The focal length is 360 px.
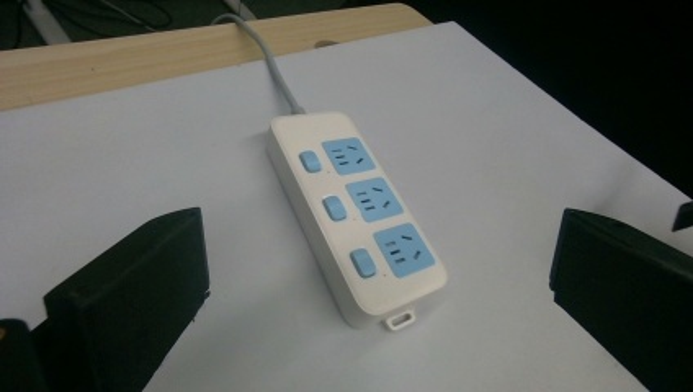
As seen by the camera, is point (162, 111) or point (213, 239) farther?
point (162, 111)

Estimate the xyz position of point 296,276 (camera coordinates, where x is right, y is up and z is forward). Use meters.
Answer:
(-0.033, -0.053, 0.233)

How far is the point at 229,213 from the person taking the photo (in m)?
0.245

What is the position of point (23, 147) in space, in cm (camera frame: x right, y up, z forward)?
(-21.0, 3.2, 22.8)

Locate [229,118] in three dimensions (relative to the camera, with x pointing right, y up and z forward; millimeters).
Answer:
(-98, 65, 297)

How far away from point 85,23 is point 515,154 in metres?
1.563

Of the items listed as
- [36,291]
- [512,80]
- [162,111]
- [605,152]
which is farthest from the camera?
[512,80]

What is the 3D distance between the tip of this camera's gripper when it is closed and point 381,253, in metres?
0.120

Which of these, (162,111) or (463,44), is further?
(463,44)

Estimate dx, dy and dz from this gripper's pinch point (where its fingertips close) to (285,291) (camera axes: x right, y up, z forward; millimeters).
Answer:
(-48, -53, 111)

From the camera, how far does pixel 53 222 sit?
8.14 inches

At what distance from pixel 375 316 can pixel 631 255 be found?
153 mm

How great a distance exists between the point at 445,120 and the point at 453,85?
0.258 ft

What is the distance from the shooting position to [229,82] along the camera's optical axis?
0.323 meters

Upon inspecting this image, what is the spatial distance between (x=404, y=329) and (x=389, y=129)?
7.67 inches

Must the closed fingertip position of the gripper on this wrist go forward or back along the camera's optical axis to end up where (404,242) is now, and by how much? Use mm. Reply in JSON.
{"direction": "forward", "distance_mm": 126}

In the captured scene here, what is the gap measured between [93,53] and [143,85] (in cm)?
8.3

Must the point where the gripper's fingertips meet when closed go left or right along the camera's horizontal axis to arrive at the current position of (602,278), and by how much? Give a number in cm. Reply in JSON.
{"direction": "right", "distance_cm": 4.4}

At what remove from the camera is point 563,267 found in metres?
0.083

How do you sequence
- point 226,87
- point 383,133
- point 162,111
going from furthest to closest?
point 383,133 > point 226,87 > point 162,111

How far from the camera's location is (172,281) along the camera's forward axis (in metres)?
0.072

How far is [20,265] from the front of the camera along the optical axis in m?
0.189

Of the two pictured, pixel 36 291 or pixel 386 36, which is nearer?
pixel 36 291

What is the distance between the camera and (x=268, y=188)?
267 mm

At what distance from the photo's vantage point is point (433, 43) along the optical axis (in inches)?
19.59

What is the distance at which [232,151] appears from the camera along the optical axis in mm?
278

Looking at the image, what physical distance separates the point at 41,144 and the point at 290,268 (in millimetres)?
184
